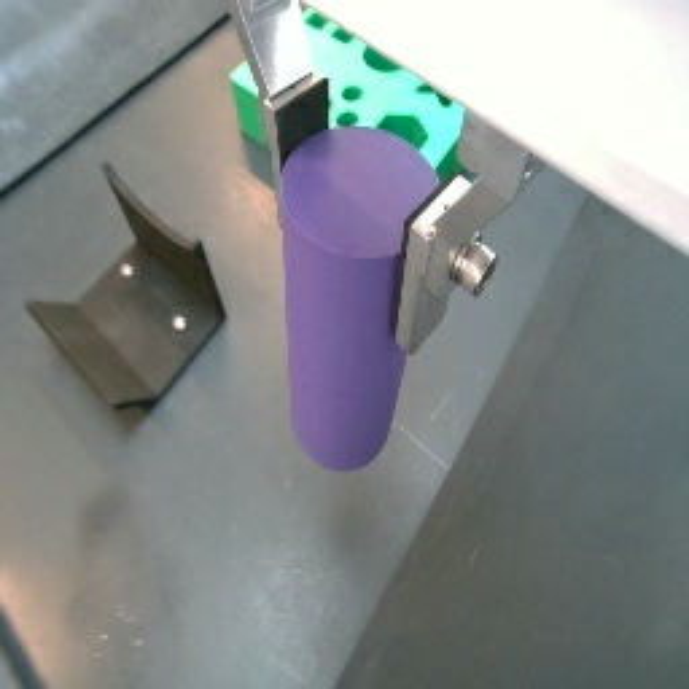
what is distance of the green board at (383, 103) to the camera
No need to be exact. 16 inches
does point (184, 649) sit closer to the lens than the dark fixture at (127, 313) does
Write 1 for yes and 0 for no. 1
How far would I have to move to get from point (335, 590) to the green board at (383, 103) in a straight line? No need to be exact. 13 inches
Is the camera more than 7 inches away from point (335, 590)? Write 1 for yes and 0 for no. 1
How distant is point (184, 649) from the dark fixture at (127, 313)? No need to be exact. 8 inches
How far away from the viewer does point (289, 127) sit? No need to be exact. 5 inches
